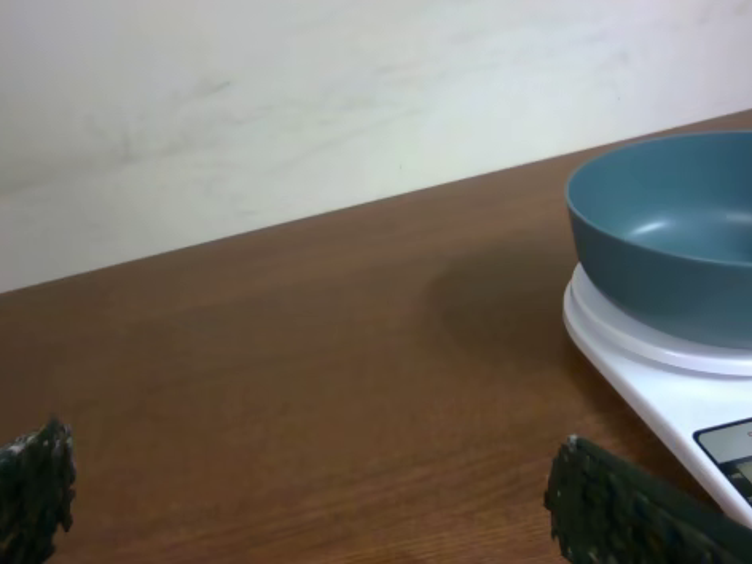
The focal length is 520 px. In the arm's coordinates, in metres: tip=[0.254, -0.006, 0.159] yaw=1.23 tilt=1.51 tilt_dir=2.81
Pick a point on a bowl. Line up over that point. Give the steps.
Bowl: pixel (698, 206)
Going straight down, the gripper lands: below the picture
Gap right in the picture ≈ 0.239 m
Gap up in the picture ≈ 0.262 m
Picture right, in the arm's axes = (cos(yaw), sin(yaw)) = (cos(1.23), sin(1.23)) = (0.334, 0.942)
Picture up, in the arm's axes = (-sin(yaw), cos(yaw)) = (-0.942, 0.334)
Move = gap right × picture right + gap up × picture up = 0.239 × (0.334, 0.942) + 0.262 × (-0.942, 0.334) = (-0.167, 0.313) m
New position = tip + move = (0.254, -0.006) + (-0.167, 0.313) = (0.087, 0.307) m
Distance to move = √((-0.167)² + 0.313²) = 0.355 m
Lined up before the move (within 0.02 m)? 0.355 ≥ 0.02, so no
